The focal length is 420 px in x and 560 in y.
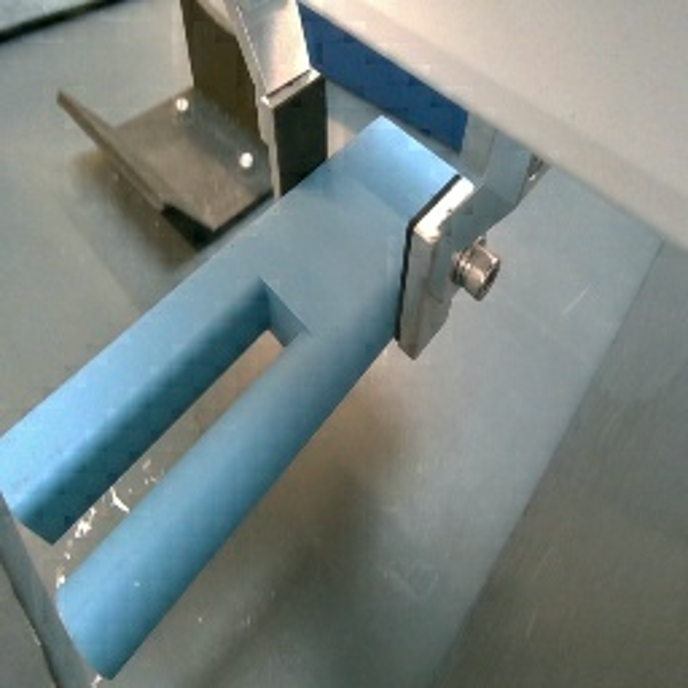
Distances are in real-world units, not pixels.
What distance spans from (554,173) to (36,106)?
0.402 metres

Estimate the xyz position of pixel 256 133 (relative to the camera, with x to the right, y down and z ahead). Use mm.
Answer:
(-58, -115, 304)

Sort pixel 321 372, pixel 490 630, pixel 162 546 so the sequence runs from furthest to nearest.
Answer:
pixel 490 630 → pixel 321 372 → pixel 162 546

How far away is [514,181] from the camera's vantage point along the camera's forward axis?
98 mm

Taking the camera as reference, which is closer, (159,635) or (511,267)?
(159,635)

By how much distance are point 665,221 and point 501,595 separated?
13.0 centimetres

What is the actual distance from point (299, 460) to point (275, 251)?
0.288 ft

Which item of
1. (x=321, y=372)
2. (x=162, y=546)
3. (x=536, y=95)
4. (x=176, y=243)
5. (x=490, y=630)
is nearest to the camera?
(x=536, y=95)

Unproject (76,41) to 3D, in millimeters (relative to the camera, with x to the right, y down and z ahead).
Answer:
(-236, -207, 378)

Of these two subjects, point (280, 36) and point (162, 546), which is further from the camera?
point (280, 36)

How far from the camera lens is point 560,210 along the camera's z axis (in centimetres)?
29.3

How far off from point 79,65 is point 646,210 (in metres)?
0.432

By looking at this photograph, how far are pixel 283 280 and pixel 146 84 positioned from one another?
30.0 cm

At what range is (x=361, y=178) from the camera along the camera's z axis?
0.150 meters

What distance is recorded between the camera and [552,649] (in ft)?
0.434

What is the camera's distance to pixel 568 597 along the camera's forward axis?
0.464 ft

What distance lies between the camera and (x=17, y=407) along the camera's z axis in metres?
0.200

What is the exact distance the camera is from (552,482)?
0.183 m

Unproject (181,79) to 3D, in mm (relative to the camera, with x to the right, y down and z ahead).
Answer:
(-131, -169, 354)

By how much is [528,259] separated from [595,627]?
0.589 feet

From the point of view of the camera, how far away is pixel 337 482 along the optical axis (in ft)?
0.624

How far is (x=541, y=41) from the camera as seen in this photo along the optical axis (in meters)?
0.062

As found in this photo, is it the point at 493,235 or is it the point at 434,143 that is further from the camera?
the point at 434,143
